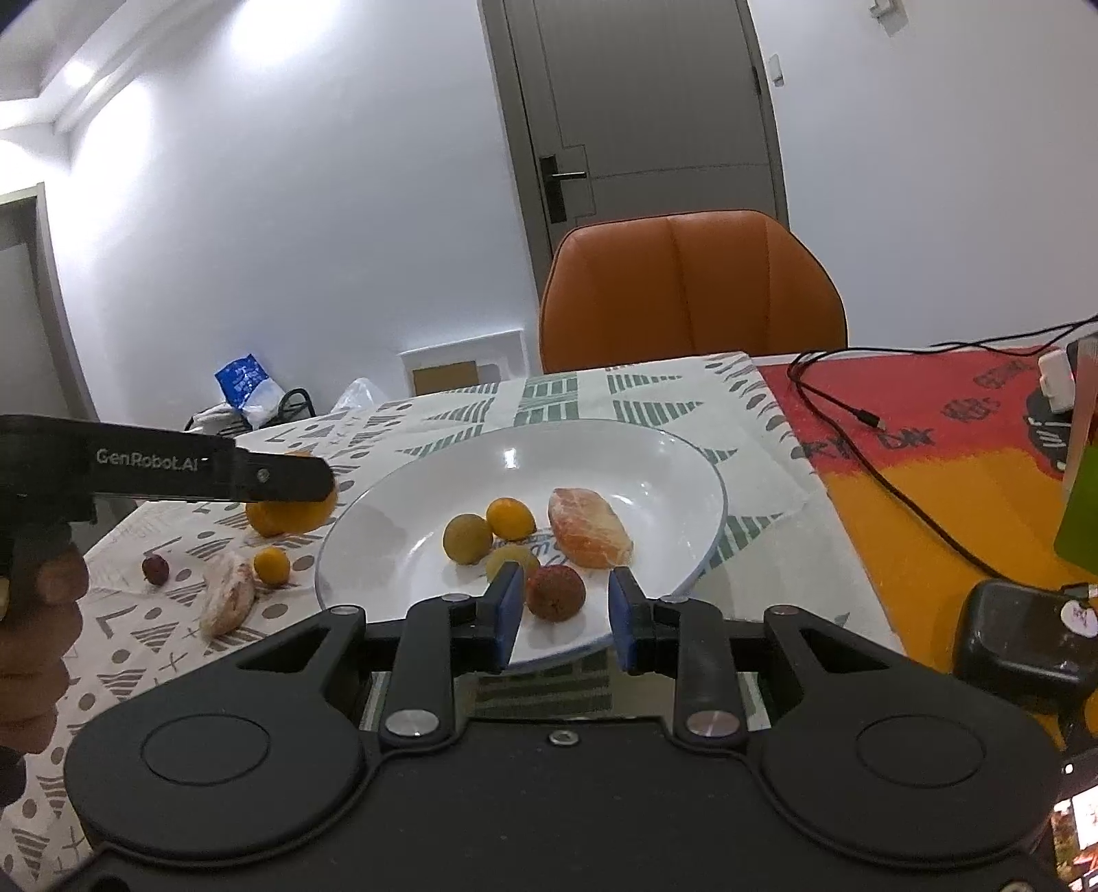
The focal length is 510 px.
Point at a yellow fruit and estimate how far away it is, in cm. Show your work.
Position in the image: (508, 519)
Edges: (491, 528), (529, 509)
Size in pixels = √((529 - 491)² + (528 - 509)²) = 42 px
Actual size ≈ 2.3 cm
Distance from the camera = focal length · actual size / size in pixels = 510 · 2.3 / 42 = 27.9 cm
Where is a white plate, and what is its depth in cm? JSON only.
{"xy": [383, 558], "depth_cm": 26.6}
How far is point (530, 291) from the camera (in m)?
1.688
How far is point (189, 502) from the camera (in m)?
0.433
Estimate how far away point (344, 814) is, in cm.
3.9
